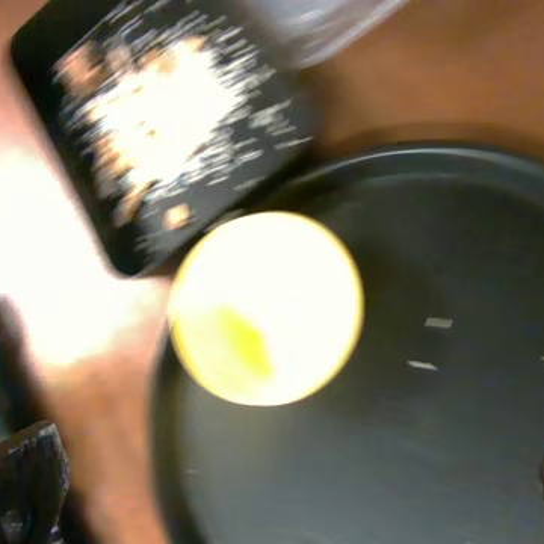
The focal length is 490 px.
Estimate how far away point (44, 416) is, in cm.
40.7
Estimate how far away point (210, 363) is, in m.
0.32
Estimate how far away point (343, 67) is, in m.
0.37
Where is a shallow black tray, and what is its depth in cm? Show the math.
Location: (141, 244)
Edge pixels: (60, 156), (275, 51)
Apparent span = √((275 − 60)² + (156 − 51)²) = 239 px
True span ≈ 20.9 cm
Depth = focal length × true span ÷ apparent span = 490 × 20.9 ÷ 239 = 42.8 cm
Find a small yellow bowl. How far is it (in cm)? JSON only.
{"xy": [265, 310], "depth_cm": 35.1}
